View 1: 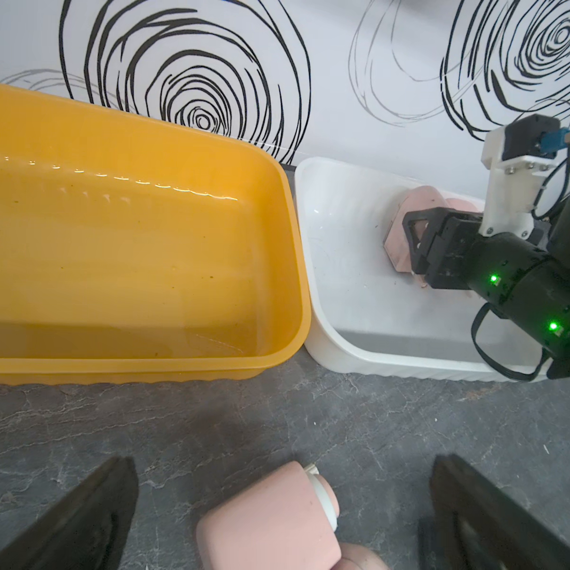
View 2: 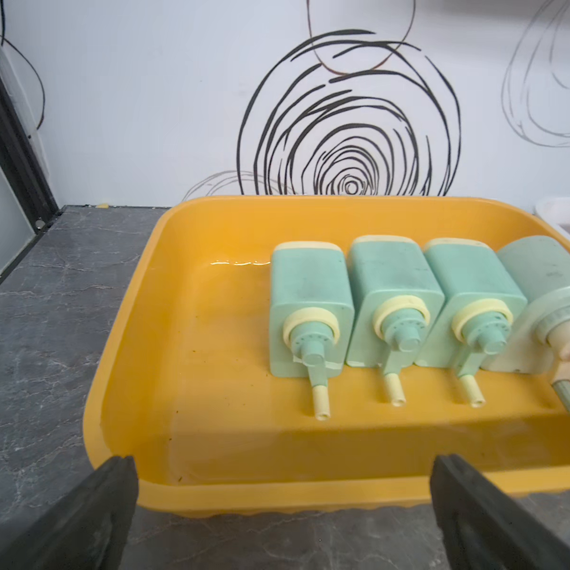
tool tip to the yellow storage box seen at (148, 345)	15.4cm.
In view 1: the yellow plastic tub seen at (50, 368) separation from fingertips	15.9cm.
